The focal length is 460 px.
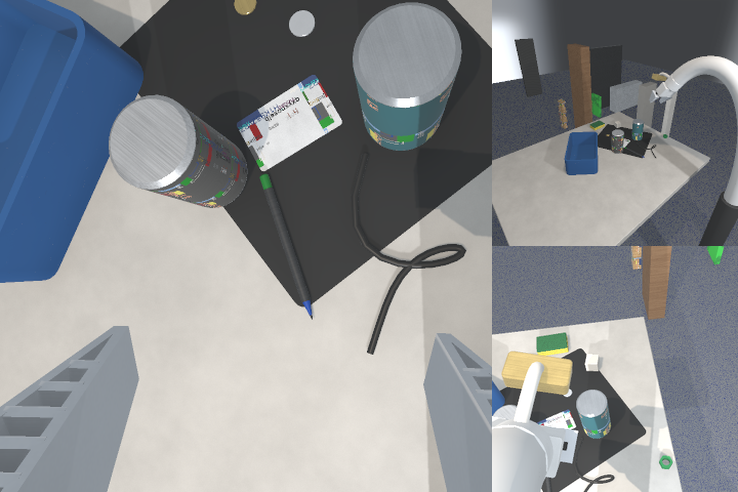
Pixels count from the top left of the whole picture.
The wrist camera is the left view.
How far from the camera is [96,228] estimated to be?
0.477 metres

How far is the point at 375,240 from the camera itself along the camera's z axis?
0.391m

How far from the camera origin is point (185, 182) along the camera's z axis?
0.335 m

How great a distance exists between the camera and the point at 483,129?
1.199 feet

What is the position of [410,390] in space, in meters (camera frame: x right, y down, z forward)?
(0.141, 0.124, 0.378)

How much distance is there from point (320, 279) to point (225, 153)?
137 millimetres

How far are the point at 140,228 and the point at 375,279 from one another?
0.231 m

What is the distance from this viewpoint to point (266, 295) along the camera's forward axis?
1.379 feet

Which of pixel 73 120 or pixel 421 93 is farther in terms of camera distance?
pixel 73 120

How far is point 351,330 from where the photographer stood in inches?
15.55

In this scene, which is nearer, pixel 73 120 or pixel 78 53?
pixel 78 53

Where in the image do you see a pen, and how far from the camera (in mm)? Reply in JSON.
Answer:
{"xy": [286, 243], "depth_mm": 407}

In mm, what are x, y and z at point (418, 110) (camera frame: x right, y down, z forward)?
(111, -86, 283)

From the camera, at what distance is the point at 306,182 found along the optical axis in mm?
412

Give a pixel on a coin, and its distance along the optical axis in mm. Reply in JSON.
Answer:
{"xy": [301, 24], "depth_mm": 416}

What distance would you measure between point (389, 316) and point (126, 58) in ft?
1.105

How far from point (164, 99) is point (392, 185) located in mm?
200

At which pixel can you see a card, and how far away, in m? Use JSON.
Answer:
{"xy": [289, 123], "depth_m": 0.418}

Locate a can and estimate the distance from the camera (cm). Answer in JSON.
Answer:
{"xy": [405, 73], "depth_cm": 27.1}

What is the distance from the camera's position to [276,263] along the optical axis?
0.418 meters
